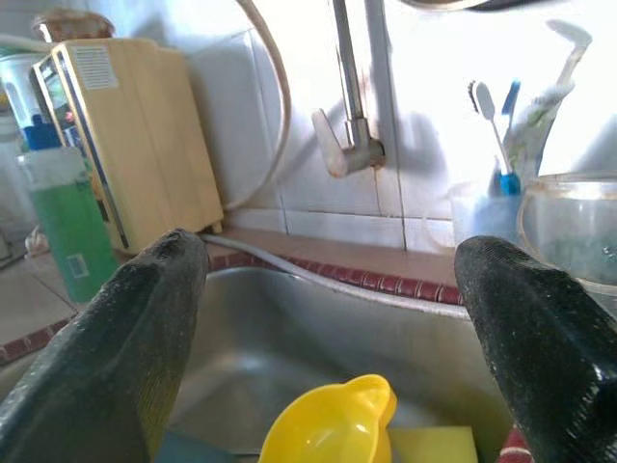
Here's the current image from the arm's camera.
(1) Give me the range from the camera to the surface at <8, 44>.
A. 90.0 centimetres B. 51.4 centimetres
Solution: B
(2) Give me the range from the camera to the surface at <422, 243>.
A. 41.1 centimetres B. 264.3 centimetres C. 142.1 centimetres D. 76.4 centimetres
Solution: A
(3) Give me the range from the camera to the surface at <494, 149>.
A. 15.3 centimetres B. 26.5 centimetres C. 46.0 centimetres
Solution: B
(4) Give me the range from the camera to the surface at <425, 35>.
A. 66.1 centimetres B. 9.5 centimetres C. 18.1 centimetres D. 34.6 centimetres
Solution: D
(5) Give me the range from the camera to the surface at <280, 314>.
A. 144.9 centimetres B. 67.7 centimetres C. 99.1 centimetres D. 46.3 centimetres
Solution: D
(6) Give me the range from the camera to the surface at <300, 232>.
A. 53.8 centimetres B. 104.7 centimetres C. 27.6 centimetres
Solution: A
